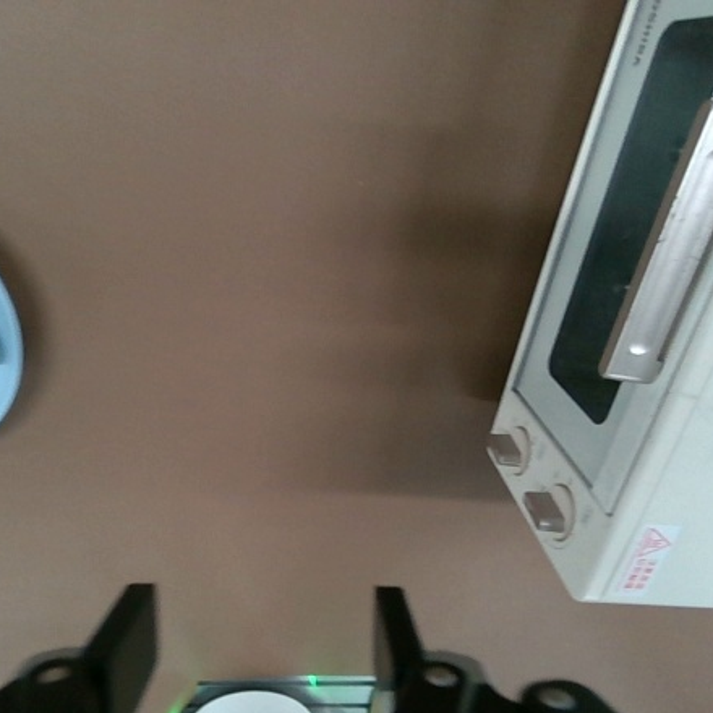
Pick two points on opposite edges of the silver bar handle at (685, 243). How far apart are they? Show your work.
Physical size: about 2.5 cm
Opposite edges: (654, 229), (703, 251)
Apparent size = sqrt((703 - 654)^2 + (251 - 229)^2) = 54 px
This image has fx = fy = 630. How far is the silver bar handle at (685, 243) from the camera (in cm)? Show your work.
Depth = focal length * physical size / apparent size = 630 * 2.5 / 54 = 29.2 cm
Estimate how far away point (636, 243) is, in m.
0.354
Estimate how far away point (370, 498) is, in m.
0.581
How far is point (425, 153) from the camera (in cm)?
44.3
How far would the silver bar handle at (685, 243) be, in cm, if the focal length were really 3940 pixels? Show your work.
Depth = focal length * physical size / apparent size = 3940 * 2.5 / 54 = 182.4 cm
